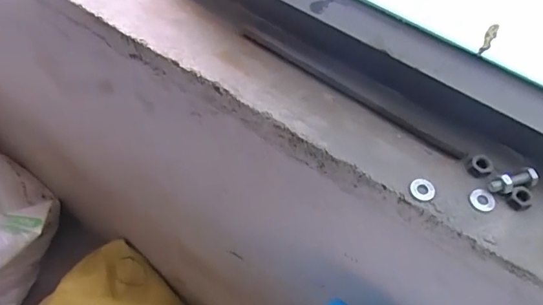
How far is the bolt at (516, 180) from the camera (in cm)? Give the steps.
Opposite edges: (488, 189), (538, 175)
Actual size ≈ 3.9 cm
Size in pixels = sqrt((538 - 488)^2 + (189 - 175)^2) = 52 px
Focal length ≈ 470 px
Distance from the camera = focal length * actual size / size in pixels = 470 * 3.9 / 52 = 35.2 cm
